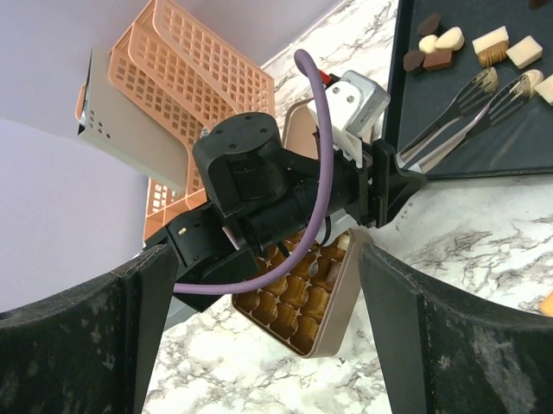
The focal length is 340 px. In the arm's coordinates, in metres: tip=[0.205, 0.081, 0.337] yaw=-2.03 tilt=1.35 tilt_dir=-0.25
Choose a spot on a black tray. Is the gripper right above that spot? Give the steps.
Black tray: at (517, 147)
Spot straight below the gripper: (477, 309)
Error right in the image ≈ 0.080 m
Error up in the image ≈ 0.171 m
Image right, in the arm's axes = (cos(yaw), sin(yaw)) = (cos(-2.03), sin(-2.03)) = (-0.443, -0.896)
Image up, in the arm's axes = (-sin(yaw), cos(yaw)) = (0.896, -0.443)
Move = error right × image right + error up × image up = 0.080 × (-0.443, -0.896) + 0.171 × (0.896, -0.443) = (0.118, -0.147) m
New position = tip + move = (0.205, 0.081) + (0.118, -0.147) = (0.323, -0.066) m
Length of the move = √(0.118² + (-0.147)²) = 0.189 m
Lined up (within 0.02 m)? 0.189 ≥ 0.02, so no
